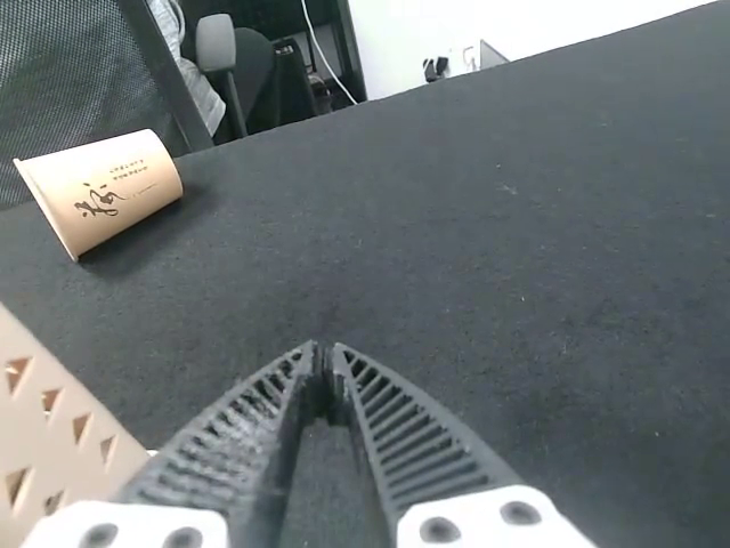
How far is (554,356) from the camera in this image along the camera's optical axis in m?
0.210

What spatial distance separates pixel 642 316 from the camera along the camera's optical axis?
21.2cm

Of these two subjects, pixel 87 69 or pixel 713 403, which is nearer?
pixel 713 403

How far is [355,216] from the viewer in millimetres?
300

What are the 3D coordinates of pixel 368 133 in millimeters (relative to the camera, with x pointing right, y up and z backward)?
(7, 91, -355)

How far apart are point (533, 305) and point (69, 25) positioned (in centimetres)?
63.5

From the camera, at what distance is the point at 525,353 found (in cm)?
21.4

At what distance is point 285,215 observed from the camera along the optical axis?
31.8 cm

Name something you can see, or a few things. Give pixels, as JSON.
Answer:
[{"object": "office chair", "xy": [222, 51]}]

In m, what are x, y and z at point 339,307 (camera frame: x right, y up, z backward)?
(-0.009, -0.021, -0.257)

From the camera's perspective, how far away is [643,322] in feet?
0.689

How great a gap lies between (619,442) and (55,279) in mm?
331

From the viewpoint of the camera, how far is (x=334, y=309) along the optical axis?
0.841 feet

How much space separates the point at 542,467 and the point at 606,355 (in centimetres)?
5.3

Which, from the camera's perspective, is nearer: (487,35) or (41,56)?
(41,56)

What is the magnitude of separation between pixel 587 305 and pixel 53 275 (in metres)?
0.320

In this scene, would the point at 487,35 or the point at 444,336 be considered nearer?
the point at 444,336

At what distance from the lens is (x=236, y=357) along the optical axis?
25.2 centimetres
